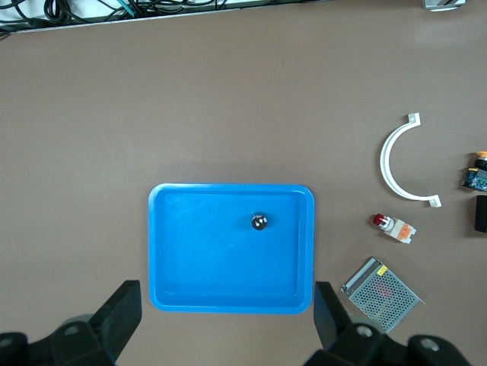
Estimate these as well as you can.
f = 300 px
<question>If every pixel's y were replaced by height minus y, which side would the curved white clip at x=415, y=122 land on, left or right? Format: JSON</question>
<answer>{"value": "right"}</answer>
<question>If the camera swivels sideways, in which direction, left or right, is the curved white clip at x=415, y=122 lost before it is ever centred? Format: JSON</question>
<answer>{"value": "left"}</answer>
